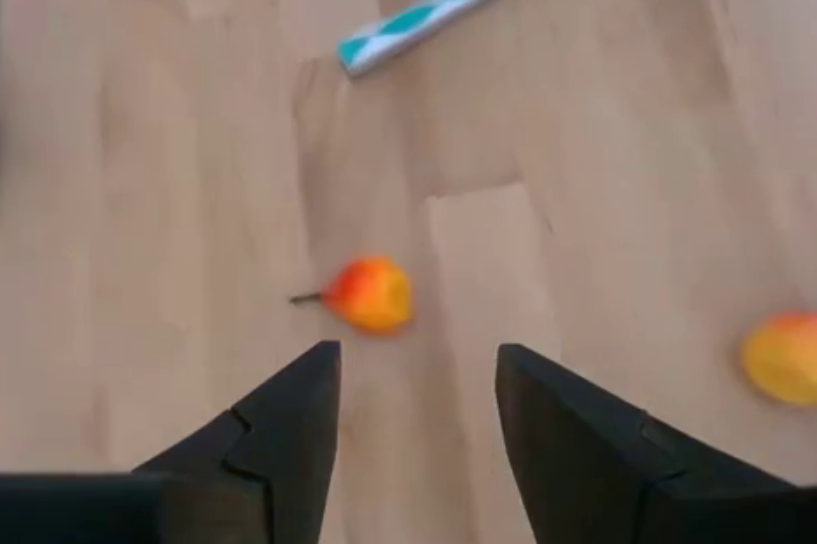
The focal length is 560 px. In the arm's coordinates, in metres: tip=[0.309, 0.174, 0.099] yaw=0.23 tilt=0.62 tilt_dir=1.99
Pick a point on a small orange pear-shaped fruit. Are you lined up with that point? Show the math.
Small orange pear-shaped fruit: pixel (367, 295)
Going straight down, the gripper lands at: (443, 387)
Error right in the picture ≈ -0.025 m
Error up in the picture ≈ 0.032 m
Picture right, in the arm's axes = (cos(yaw), sin(yaw)) = (cos(0.23), sin(0.23)) = (0.974, 0.228)
Picture up, in the arm's axes = (-sin(yaw), cos(yaw)) = (-0.228, 0.974)
Move = error right * picture right + error up * picture up = -0.025 * (0.974, 0.228) + 0.032 * (-0.228, 0.974) = (-0.032, 0.025) m
Target = tip + move = (0.309, 0.174) + (-0.032, 0.025) = (0.277, 0.199) m
Length of the move = sqrt((-0.032)^2 + 0.025^2) = 0.041 m
Lined up (within 0.02 m)? 0.041 >= 0.02, so no
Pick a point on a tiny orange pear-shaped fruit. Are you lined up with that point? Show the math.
Tiny orange pear-shaped fruit: pixel (802, 347)
Going straight down, the gripper lands at: (443, 387)
Error right in the picture ≈ 0.119 m
Error up in the picture ≈ 0.012 m
Picture right, in the arm's axes = (cos(yaw), sin(yaw)) = (cos(0.23), sin(0.23)) = (0.974, 0.228)
Picture up, in the arm's axes = (-sin(yaw), cos(yaw)) = (-0.228, 0.974)
Move = error right * picture right + error up * picture up = 0.119 * (0.974, 0.228) + 0.012 * (-0.228, 0.974) = (0.113, 0.039) m
Target = tip + move = (0.309, 0.174) + (0.113, 0.039) = (0.422, 0.213) m
Length of the move = sqrt(0.113^2 + 0.039^2) = 0.120 m
Lined up (within 0.02 m)? 0.120 >= 0.02, so no
